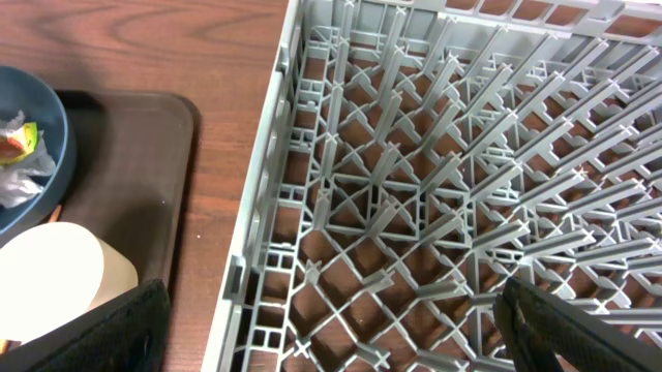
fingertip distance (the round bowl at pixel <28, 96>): 408 mm.
